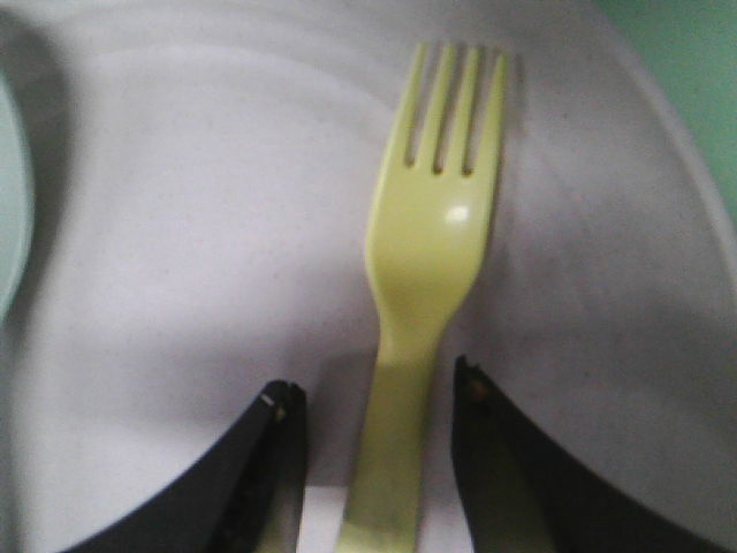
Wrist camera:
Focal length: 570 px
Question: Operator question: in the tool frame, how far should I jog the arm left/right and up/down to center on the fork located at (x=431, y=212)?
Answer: right 1.0cm; up 4.0cm

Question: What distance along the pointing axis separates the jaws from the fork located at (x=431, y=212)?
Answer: 1.2cm

